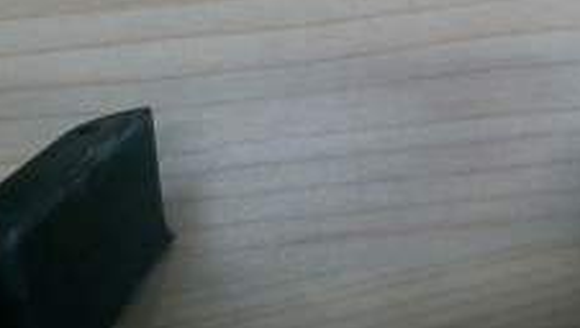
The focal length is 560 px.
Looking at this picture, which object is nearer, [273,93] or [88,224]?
[88,224]

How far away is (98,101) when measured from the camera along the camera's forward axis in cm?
11.2

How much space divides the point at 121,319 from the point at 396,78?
65mm

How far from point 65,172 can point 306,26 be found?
2.40 inches

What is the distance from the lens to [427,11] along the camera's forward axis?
11.3 centimetres

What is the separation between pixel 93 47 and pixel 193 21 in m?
0.02

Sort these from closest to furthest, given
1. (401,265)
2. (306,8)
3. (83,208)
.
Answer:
(83,208) → (401,265) → (306,8)

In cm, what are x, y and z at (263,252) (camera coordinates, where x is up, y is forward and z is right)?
(-1.5, 9.8, -0.4)

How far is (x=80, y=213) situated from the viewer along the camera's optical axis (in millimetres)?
71

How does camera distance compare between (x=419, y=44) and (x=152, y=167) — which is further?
(x=419, y=44)

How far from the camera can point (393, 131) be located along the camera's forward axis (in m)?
0.10

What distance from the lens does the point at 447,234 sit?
9.6 cm

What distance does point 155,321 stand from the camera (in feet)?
0.32

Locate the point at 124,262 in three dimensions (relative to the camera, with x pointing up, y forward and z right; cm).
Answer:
(-1.3, 8.0, -2.2)

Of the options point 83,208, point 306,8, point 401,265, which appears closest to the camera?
point 83,208

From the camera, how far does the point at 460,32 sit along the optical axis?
111 millimetres

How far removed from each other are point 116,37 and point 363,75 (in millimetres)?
52

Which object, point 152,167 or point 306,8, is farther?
point 306,8

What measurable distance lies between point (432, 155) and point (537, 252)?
25mm

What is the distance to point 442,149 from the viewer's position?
10.2 cm

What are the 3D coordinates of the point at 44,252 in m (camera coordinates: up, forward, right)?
(-0.010, 0.066, -0.027)

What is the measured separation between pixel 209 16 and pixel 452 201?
0.206ft

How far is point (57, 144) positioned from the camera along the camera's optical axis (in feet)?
0.26
